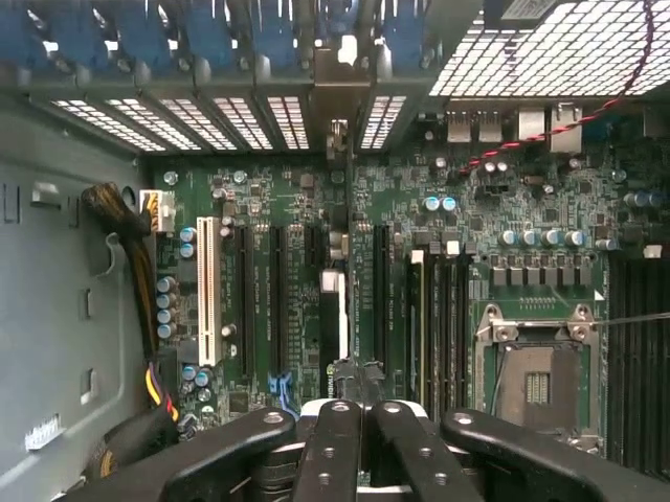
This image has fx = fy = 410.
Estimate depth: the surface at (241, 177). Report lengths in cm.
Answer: 24.7 cm
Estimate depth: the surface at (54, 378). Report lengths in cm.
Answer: 17.0 cm
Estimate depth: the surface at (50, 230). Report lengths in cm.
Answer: 16.8 cm
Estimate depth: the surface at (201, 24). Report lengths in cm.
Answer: 12.6 cm
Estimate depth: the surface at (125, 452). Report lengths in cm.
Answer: 18.4 cm
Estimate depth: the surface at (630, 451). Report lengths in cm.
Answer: 25.0 cm
